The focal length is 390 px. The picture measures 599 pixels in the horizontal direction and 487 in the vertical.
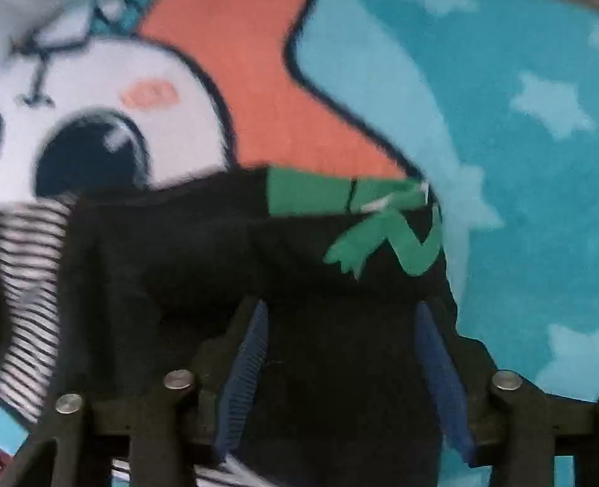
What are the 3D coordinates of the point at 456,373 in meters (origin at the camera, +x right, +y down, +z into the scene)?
(0.034, 0.030, 0.077)

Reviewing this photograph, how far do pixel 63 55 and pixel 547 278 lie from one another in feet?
1.259

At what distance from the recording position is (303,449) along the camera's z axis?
138 mm

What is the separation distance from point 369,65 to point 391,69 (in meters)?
0.014

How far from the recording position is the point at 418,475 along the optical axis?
13.3cm

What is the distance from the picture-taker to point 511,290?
172mm

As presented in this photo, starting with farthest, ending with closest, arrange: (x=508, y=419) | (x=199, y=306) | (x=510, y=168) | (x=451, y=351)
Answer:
1. (x=510, y=168)
2. (x=199, y=306)
3. (x=451, y=351)
4. (x=508, y=419)

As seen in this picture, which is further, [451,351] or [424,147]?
[424,147]

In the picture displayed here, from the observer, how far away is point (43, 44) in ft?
0.867

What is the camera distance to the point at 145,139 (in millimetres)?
219

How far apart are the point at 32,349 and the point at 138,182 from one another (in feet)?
0.393

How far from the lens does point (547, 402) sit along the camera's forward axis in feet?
0.210

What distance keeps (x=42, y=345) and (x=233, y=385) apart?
0.527 ft

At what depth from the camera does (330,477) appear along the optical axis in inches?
5.31

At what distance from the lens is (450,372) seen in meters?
0.080

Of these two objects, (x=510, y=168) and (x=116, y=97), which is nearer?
(x=510, y=168)

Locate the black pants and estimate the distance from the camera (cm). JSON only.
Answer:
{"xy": [234, 268], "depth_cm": 15.4}

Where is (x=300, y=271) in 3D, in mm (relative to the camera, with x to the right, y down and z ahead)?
(0, 11, 147)
